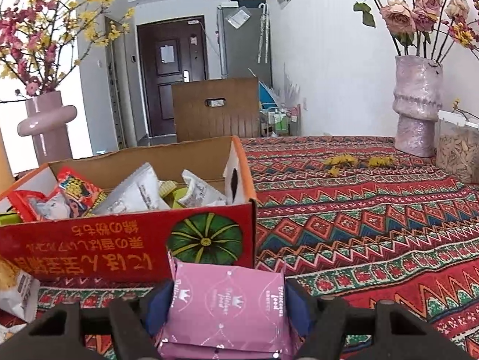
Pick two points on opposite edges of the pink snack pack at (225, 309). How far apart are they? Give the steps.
Physical size ≈ 4.9 cm
Edge pixels: (170, 308), (286, 312)
Size in the image = sqrt((286 - 170)^2 + (312 - 308)^2) = 116 px
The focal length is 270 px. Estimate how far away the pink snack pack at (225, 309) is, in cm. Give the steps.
Distance = focal length * physical size / size in the image = 270 * 4.9 / 116 = 11.4 cm
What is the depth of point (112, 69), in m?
3.057
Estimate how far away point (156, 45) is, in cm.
385.6
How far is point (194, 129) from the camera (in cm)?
117.7
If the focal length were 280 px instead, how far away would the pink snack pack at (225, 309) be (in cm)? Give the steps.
Distance = focal length * physical size / size in the image = 280 * 4.9 / 116 = 11.8 cm
